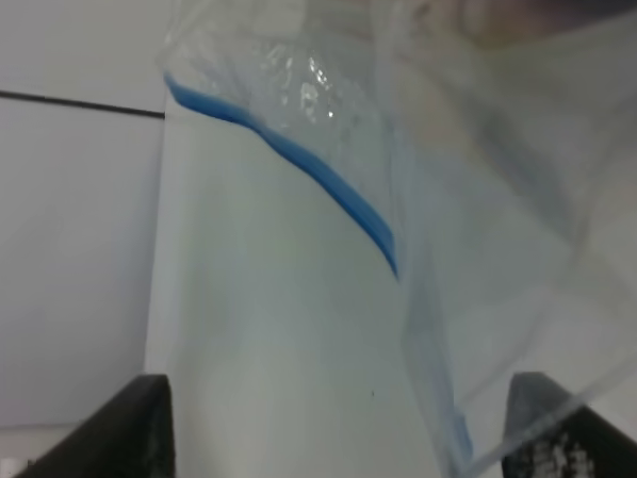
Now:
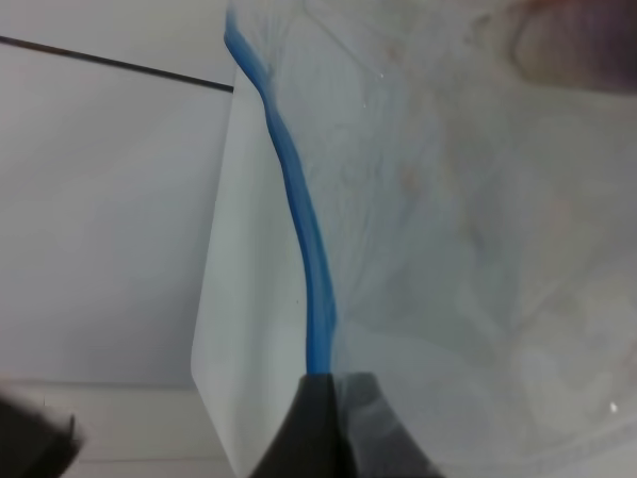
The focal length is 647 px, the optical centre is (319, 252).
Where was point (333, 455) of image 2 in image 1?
on the gripper
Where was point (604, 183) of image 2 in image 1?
[501, 183]
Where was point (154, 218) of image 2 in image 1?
[91, 252]
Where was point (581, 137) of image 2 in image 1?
[477, 141]
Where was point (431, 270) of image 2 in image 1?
[357, 281]
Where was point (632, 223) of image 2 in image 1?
[528, 218]
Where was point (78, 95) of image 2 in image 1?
[0, 133]
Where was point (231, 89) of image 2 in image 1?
[162, 116]
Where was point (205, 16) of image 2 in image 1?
[125, 45]
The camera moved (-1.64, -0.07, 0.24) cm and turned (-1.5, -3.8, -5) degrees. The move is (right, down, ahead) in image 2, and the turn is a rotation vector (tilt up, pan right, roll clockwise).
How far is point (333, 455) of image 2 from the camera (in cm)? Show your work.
Match in image 1: it moves with the camera, so can't triangulate
Estimated depth ≈ 8.9 cm
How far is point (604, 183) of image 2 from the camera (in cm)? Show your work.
Match in image 1: (501, 183)
Lens distortion: small
Without the rotation = (501, 183) rotated by (1.5, 3.8, 5) degrees = (555, 183)
Parallax in x = 555 − 604 = -49 px
Pixels from centre = 555 − 319 = 236 px
Depth = (focal length × move right − pixels from centre × move ahead) ÷ parallax = (647 × (-1.64) − 236 × 0.24) ÷ (-49) = (-1061.08 − 56.64) ÷ (-49) = -1117.72 ÷ (-49) = 22.8 cm
